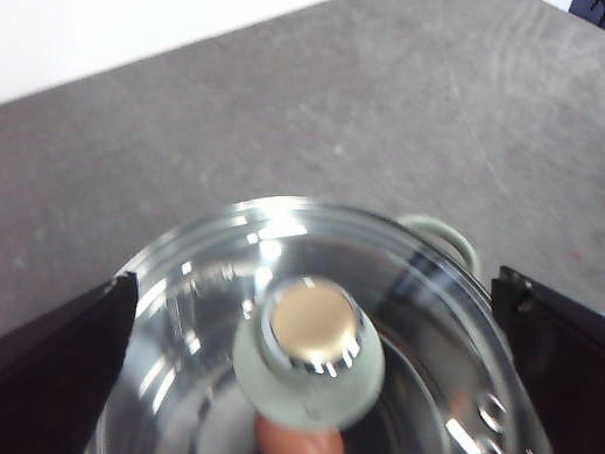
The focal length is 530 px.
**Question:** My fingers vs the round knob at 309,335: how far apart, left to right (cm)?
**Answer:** Left by 0.4 cm

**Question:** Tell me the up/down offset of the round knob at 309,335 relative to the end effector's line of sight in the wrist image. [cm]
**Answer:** Down by 7.5 cm

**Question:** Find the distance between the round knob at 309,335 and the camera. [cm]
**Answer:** Around 23.5 cm

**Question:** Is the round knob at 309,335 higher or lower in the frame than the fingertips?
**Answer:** Lower

